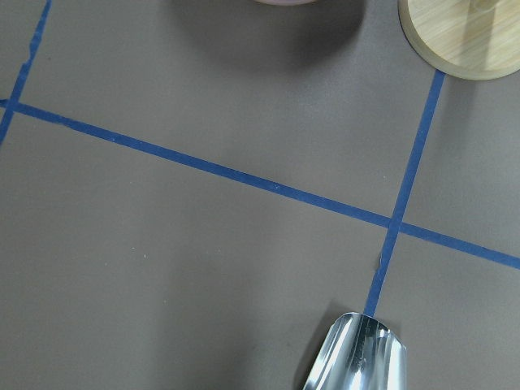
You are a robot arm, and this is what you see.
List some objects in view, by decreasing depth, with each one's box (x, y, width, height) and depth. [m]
- round wooden lid: [399, 0, 121, 80], 0.356 m
- shiny metal cup: [303, 313, 103, 77], 0.331 m

